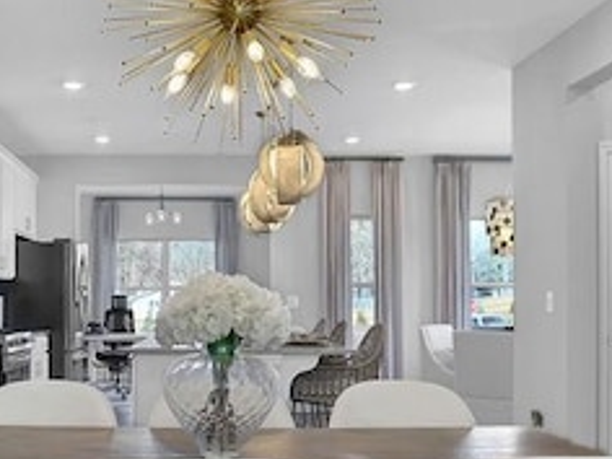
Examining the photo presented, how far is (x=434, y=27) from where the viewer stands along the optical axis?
536 centimetres

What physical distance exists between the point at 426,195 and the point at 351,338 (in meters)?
1.70

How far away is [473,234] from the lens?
396 inches

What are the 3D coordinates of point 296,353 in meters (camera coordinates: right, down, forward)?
(-0.06, 0.72, 5.31)

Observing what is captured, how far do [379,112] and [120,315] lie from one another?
11.8 ft

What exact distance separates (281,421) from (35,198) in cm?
663

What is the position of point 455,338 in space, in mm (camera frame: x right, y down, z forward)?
(1212, 912, 7744)

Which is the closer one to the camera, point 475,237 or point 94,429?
point 94,429

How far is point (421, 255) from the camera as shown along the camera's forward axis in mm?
9865

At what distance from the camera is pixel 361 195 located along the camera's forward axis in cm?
981

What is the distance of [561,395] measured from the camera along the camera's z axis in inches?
219

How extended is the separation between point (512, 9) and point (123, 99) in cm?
306

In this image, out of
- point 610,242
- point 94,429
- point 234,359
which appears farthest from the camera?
point 610,242

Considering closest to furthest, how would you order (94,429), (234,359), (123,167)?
(234,359) < (94,429) < (123,167)

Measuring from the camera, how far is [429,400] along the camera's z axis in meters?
2.87

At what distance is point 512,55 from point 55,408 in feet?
13.5

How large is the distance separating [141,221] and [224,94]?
7.83m

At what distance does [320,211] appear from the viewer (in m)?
9.70

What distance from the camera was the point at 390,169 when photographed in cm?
981

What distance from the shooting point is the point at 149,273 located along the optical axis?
10.9 metres

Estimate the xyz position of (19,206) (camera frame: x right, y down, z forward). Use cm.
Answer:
(-254, -21, 798)

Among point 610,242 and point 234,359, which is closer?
point 234,359

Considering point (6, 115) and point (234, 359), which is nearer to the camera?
point (234, 359)
